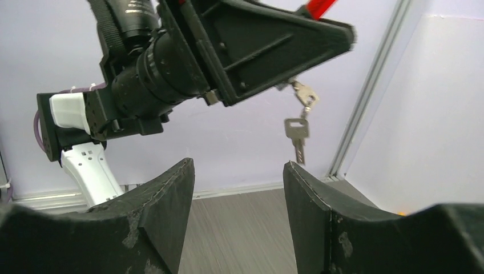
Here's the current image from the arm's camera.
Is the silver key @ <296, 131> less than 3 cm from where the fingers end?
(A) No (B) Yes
(A) No

